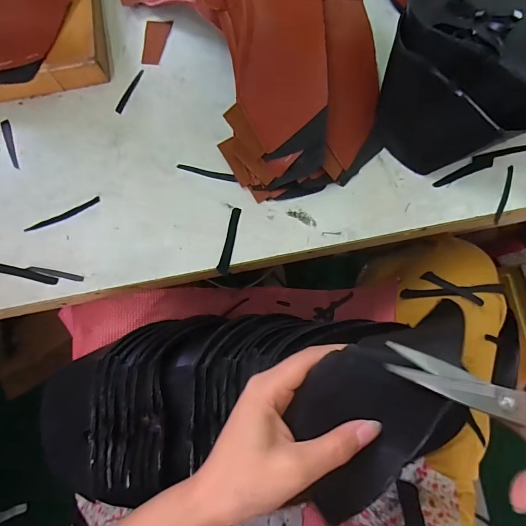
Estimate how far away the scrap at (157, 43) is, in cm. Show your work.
Edge pixels: (159, 21), (153, 65)
True size ≈ 4.6 cm
Apparent size = √((159 − 153)² + (65 − 21)²) = 44 px
Focal length ≈ 370 px
Depth = focal length × true size ÷ apparent size = 370 × 4.6 ÷ 44 = 38.7 cm
